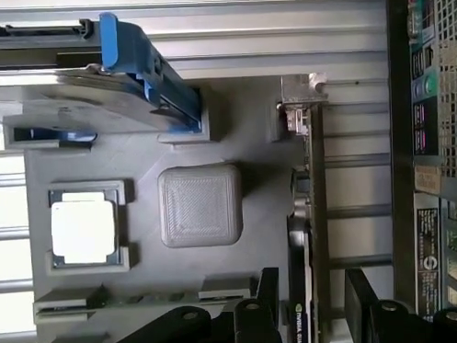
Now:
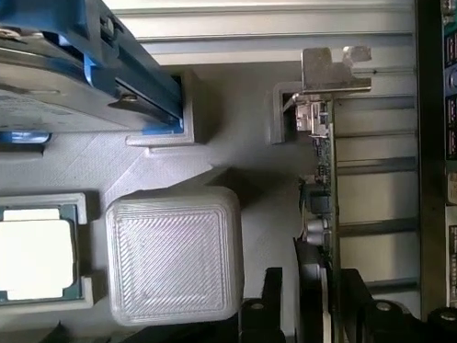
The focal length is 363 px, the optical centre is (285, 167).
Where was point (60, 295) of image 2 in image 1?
[104, 261]
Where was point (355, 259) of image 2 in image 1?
[340, 238]
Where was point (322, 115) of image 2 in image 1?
[303, 118]
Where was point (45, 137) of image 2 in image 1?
[93, 136]
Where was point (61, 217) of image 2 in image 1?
[105, 199]
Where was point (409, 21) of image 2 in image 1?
[384, 41]
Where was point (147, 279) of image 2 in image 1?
[183, 217]
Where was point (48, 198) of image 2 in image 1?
[95, 184]
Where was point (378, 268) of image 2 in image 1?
[360, 245]
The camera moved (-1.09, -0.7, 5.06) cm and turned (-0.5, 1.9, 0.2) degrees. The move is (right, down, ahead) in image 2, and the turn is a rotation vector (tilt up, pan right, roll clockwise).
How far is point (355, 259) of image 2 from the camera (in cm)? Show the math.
In image 1: (340, 238)
Lens distortion: small
With the camera's turn undone = (340, 238) rotated by (0.5, -1.9, -0.2) degrees = (328, 234)
Shift in x = 328 - 355 = -27 px
Pixels from centre = 328 - 285 = 43 px
Depth = (focal length × move right - pixels from centre × move ahead) / shift = (363 × (-1.09) - 43 × 5.06) / (-27) = (-395.67 - 217.58) / (-27) = -613.25 / (-27) = 22.7 cm
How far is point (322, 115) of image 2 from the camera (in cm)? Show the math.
In image 1: (303, 118)
Lens distortion: small
With the camera's turn undone = (303, 118) rotated by (0.5, -1.9, -0.2) degrees = (291, 115)
Shift in x = 291 - 322 = -31 px
Pixels from centre = 291 - 285 = 6 px
Depth = (focal length × move right - pixels from centre × move ahead) / shift = (363 × (-1.09) - 6 × 5.06) / (-31) = (-395.67 - 30.36) / (-31) = -426.03 / (-31) = 13.7 cm
